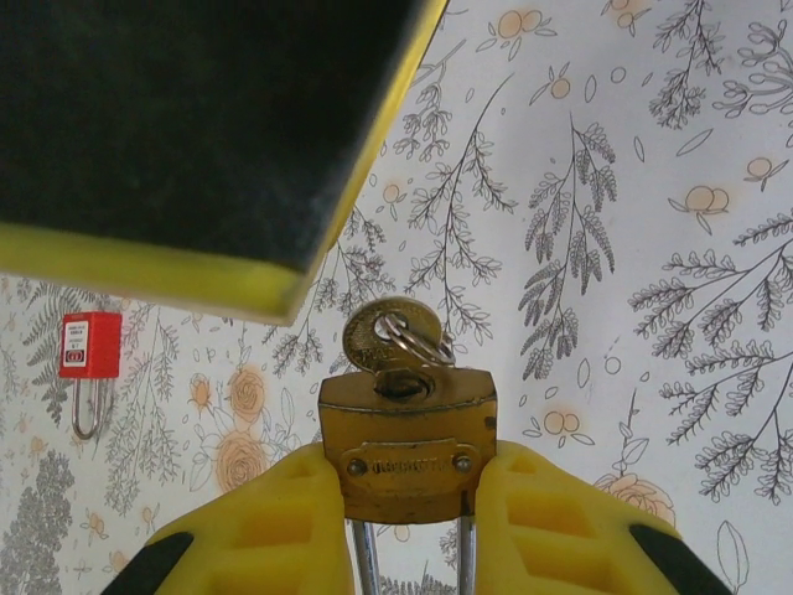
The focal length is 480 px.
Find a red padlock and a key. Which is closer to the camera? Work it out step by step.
Red padlock: at (89, 345), depth: about 32.1 cm
Key: at (378, 332), depth: about 8.1 cm
Comparison: 8.1 < 32.1
Answer: key
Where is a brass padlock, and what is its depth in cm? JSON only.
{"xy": [407, 428], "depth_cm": 7.7}
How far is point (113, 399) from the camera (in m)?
0.333
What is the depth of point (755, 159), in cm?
17.0
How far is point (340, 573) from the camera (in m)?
0.060
